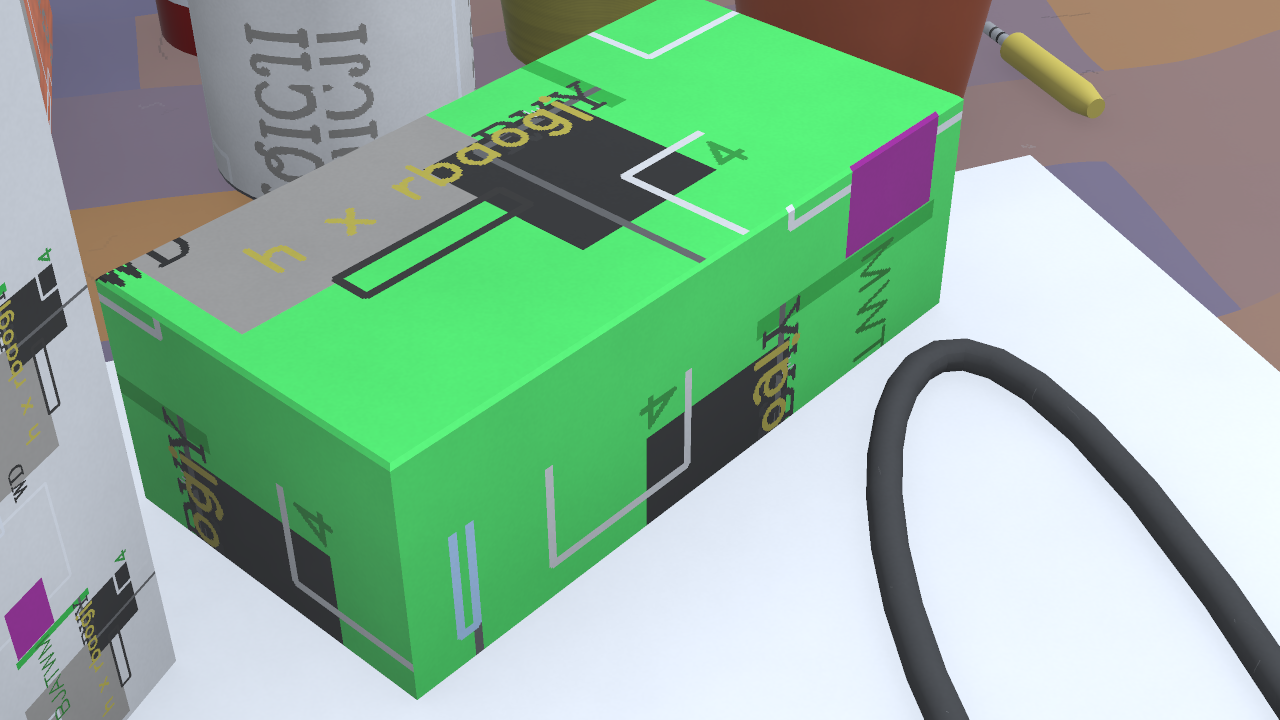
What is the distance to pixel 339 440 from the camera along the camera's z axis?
10.56 inches

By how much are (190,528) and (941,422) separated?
149 mm

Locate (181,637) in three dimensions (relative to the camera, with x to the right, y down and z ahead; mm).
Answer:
(-80, 49, 305)

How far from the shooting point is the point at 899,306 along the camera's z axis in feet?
1.214

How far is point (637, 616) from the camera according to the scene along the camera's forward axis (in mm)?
309

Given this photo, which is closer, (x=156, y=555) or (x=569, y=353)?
(x=569, y=353)

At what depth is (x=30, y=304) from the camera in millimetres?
241

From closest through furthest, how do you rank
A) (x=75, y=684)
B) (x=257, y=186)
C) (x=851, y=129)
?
(x=75, y=684) → (x=851, y=129) → (x=257, y=186)

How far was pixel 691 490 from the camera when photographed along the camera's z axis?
13.16 inches

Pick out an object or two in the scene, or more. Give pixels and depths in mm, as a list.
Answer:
- box [528, 321]: 291 mm

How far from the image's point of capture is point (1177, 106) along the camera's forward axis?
1.517 feet

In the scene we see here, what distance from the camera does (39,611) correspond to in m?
0.259

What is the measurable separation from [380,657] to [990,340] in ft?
0.504

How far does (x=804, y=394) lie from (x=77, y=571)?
0.492 ft

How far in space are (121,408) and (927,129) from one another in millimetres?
173

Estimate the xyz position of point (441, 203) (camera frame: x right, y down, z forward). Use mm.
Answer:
(-37, -29, 321)

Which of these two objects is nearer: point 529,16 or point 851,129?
point 851,129

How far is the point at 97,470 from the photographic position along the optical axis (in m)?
0.265
